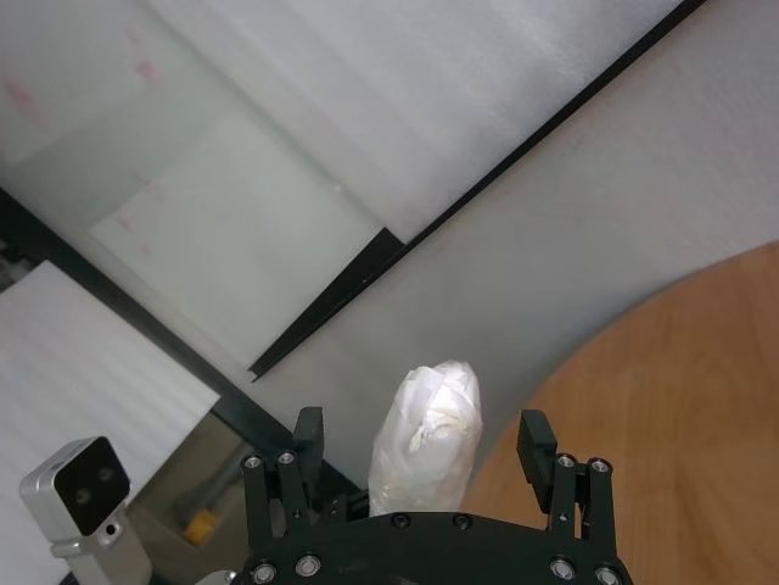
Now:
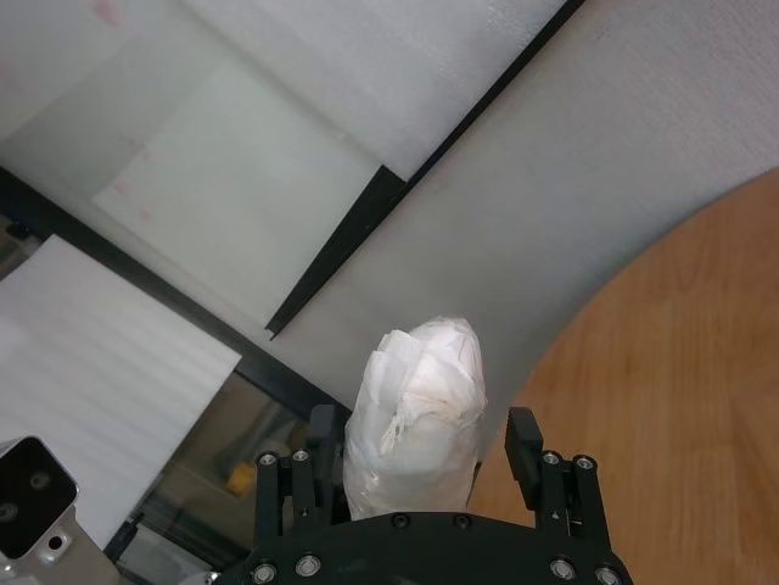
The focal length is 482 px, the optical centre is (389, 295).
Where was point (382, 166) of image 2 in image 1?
[384, 228]
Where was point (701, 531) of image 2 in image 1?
[647, 565]
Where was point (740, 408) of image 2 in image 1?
[683, 462]
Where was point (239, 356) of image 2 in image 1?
[217, 396]
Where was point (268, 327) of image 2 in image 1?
[251, 369]
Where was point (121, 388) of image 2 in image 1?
[94, 420]
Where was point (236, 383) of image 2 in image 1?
[211, 423]
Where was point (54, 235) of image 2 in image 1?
[46, 261]
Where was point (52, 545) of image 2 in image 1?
[109, 531]
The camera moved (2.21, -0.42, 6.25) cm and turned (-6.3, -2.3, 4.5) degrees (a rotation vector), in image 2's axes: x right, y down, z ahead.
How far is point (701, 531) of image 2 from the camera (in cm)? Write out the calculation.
Same point in image 1: (647, 565)
Lens distortion: small
With the camera's turn undone = (647, 565) rotated by (6.3, 2.3, -4.5) degrees = (676, 484)
Disparity in y = 484 - 531 = -47 px
Pixels from centre = 484 - 295 = 189 px
Depth = (focal length * move down - pixels from centre * move ahead) / disparity = (482 * (-0.42) - 189 * 6.25) / (-47) = (-202.44 - 1181.25) / (-47) = -1383.69 / (-47) = 29.4 cm
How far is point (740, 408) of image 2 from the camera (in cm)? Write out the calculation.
Same point in image 1: (683, 462)
Lens distortion: small
With the camera's turn undone = (683, 462) rotated by (6.3, 2.3, -4.5) degrees = (711, 384)
Disparity in x = 711 - 740 = -29 px
Pixels from centre = 711 - 389 = 322 px
Depth = (focal length * move right - pixels from centre * move ahead) / disparity = (482 * 2.21 - 322 * 6.25) / (-29) = (1065.22 - 2012.5) / (-29) = -947.28 / (-29) = 32.7 cm
